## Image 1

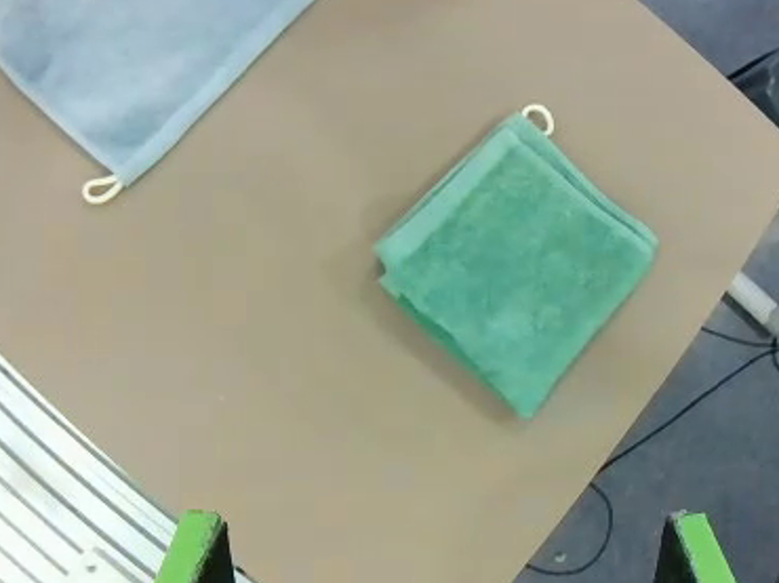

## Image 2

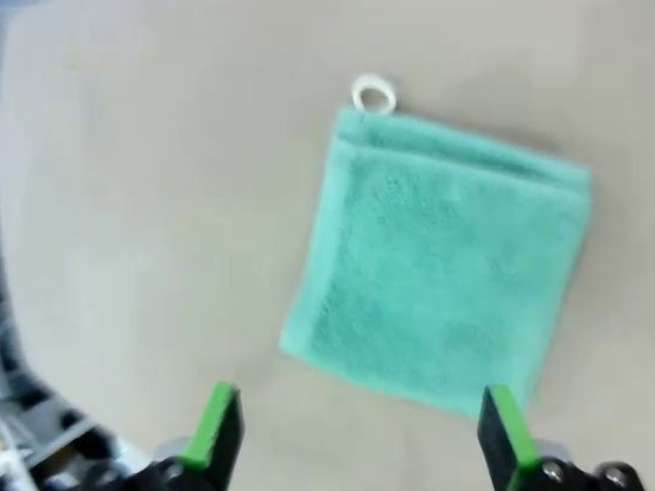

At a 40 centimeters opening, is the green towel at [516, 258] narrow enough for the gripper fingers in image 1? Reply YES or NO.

YES

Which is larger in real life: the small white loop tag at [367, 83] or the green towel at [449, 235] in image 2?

green towel

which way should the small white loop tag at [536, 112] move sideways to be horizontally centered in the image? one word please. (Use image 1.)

left

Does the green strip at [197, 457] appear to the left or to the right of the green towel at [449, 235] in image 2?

left

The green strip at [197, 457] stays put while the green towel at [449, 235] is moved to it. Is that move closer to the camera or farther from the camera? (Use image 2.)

closer

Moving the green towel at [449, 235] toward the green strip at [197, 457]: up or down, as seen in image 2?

down

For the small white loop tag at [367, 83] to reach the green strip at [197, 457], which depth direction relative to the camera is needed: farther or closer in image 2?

closer

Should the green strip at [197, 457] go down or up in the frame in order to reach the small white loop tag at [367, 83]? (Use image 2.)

up

